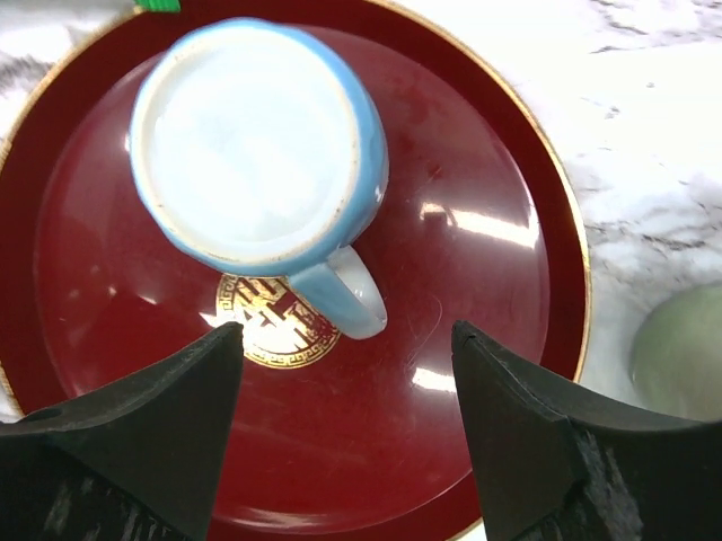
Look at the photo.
Prompt: Looking at the image, is the mug @ (256, 140) situated on the gripper's left or right? Reply in plain English.
Response: Going by the photo, left.

Prompt: How far in front of the tool tip does the mug @ (256, 140) sit along the approach axis, ignoring sideways offset (m)? Reply in plain English.
Response: 0.037 m from the fingertips.

Prompt: What about the red plate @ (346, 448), within 0.3 m of the jaw tips?
Response: Yes

